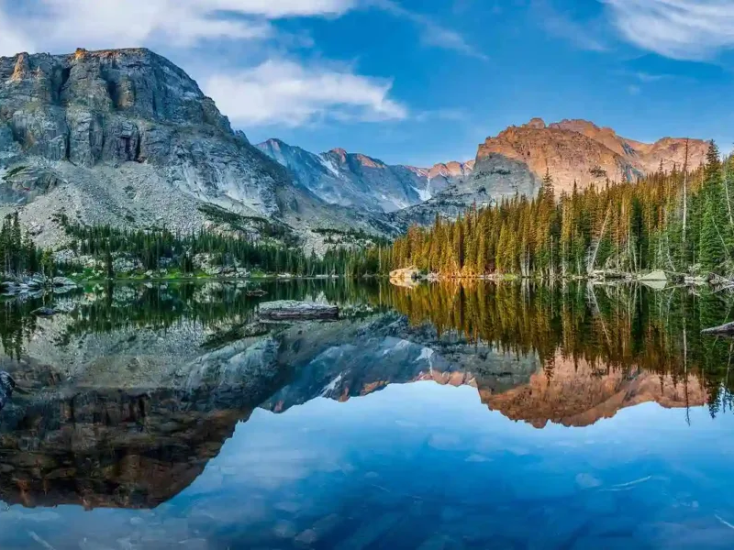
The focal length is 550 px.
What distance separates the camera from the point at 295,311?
44.3 m

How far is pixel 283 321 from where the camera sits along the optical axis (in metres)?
41.7

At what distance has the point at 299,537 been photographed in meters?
7.72

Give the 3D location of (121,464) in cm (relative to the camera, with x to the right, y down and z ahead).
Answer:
(-489, 378, 1098)

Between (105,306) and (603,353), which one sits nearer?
(603,353)

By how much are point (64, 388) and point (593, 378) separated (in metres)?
17.3

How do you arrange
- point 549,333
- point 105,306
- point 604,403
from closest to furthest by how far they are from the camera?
point 604,403 < point 549,333 < point 105,306

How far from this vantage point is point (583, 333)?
2718 cm

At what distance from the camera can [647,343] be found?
76.1ft

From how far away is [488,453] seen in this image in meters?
11.3

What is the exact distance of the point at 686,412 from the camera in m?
13.5

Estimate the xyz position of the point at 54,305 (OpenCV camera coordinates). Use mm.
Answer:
(-33870, 3348, 59955)

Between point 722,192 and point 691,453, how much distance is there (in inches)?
2747

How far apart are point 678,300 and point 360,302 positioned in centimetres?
3213

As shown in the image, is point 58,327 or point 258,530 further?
point 58,327

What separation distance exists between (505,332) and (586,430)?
1699 cm

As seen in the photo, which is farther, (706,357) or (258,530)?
(706,357)

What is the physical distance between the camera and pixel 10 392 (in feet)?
55.8

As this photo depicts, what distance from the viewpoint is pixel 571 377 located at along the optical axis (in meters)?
17.8

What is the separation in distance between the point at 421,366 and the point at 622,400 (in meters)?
9.09

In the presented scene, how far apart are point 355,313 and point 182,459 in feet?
121

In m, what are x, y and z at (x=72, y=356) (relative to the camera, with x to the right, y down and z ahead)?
(-13.30, 3.68, 25.00)

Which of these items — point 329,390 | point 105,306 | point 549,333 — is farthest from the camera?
point 105,306
